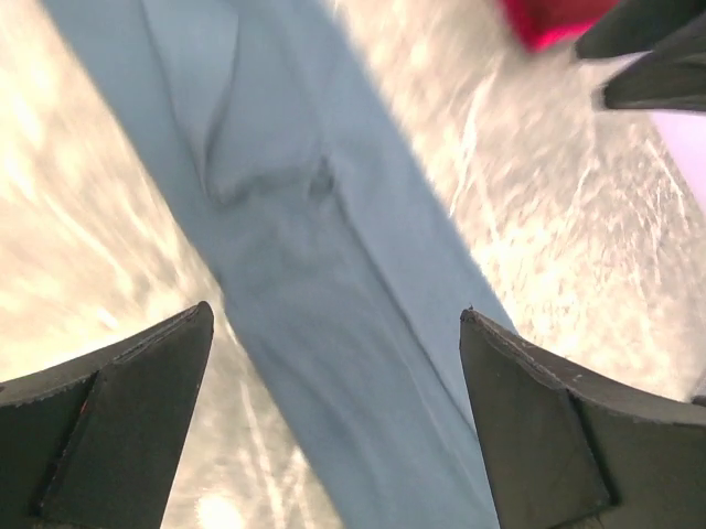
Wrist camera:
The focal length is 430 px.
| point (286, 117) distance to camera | 15 in |
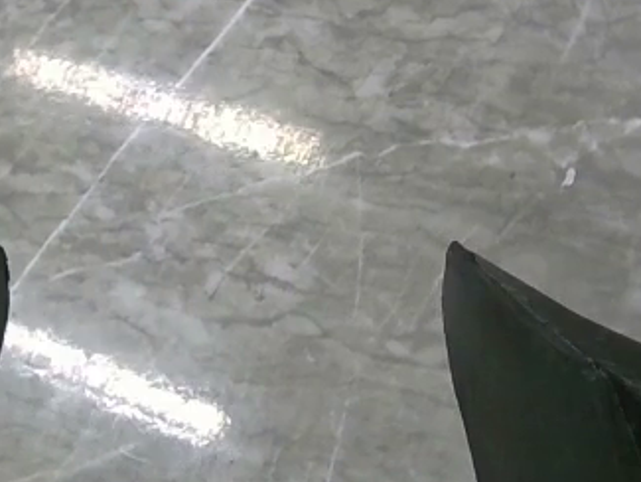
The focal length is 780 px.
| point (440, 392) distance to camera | 12 in |
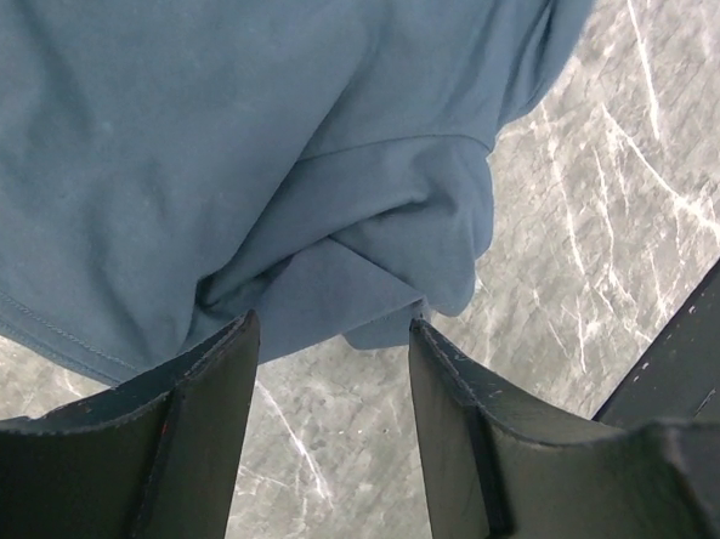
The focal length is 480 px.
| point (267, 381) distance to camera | 9 in |
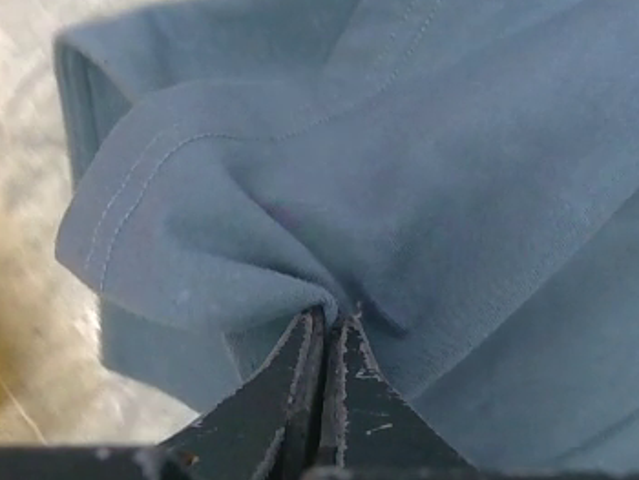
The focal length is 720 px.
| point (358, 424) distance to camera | 3 in |
